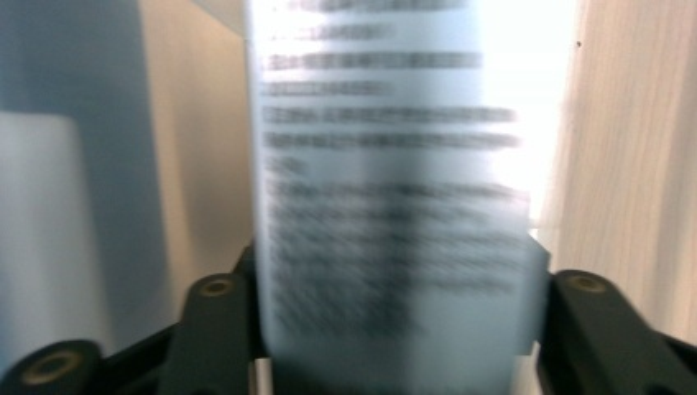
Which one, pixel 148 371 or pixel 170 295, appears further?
pixel 170 295

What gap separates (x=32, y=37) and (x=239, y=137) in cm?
8.2

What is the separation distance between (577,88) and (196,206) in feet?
0.476

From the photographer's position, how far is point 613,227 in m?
0.134

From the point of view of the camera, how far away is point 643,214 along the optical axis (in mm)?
132

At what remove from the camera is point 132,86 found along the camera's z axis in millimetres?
130

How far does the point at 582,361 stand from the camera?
6.1 centimetres

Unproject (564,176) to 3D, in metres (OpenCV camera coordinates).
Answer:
(0.080, -0.008, 0.130)

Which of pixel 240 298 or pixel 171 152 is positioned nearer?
pixel 240 298

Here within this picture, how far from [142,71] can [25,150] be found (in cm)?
5.9

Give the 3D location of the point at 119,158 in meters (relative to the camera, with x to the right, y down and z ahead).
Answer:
(-0.088, -0.015, 0.137)

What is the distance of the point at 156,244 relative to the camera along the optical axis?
0.143 meters

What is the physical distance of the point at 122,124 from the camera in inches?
5.25

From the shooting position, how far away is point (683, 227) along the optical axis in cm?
13.3

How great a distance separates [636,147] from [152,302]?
0.198 meters

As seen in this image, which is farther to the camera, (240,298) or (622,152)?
(622,152)

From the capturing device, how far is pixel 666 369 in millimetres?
55
